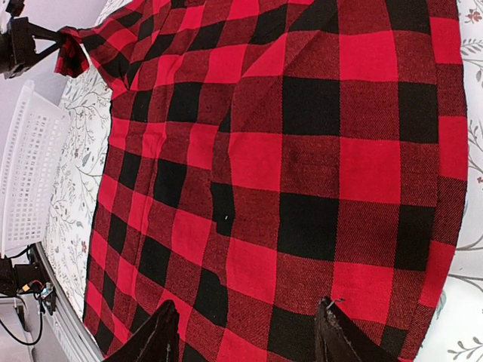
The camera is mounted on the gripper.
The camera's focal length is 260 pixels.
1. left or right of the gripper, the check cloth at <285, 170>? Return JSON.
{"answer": "right"}
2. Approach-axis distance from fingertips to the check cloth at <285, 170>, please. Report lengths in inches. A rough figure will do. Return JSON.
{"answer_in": 3}
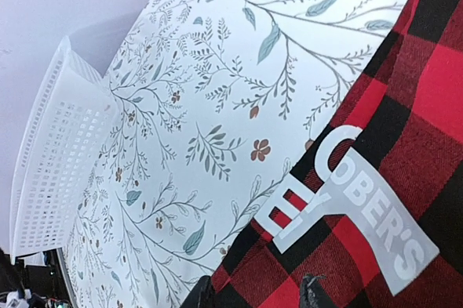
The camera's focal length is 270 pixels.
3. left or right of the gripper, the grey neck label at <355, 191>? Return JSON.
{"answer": "right"}
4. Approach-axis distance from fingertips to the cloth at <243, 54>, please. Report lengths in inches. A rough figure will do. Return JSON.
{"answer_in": 7}
